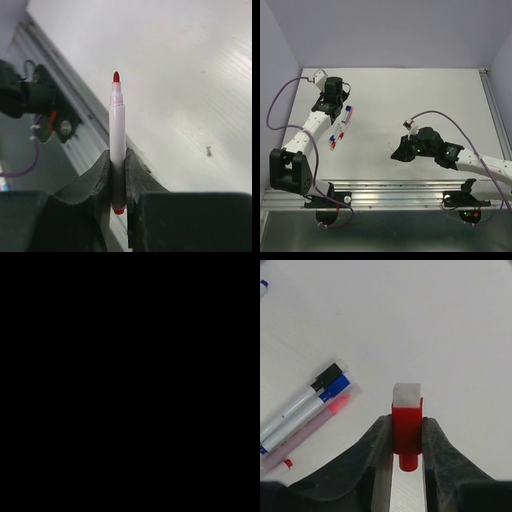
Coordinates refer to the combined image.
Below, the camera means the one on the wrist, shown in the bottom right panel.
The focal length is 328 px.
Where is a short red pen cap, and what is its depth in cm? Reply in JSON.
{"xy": [408, 416], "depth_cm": 13.8}
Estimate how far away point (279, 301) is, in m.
0.31
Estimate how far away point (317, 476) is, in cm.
8.1
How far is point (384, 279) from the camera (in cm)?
37.1
